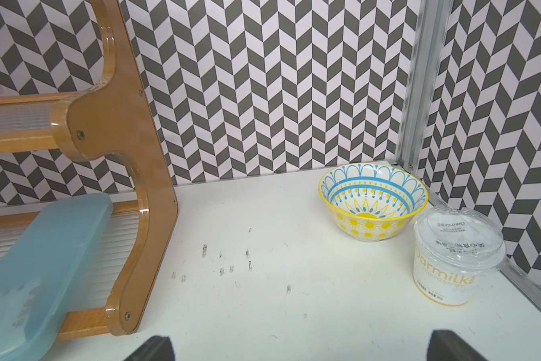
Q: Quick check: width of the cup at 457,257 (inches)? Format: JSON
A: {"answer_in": 3.4}
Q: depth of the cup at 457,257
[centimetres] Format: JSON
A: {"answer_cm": 22.3}
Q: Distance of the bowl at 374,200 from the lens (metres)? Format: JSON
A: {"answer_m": 0.363}
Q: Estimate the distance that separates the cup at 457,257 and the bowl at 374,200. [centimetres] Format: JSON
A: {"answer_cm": 14.6}
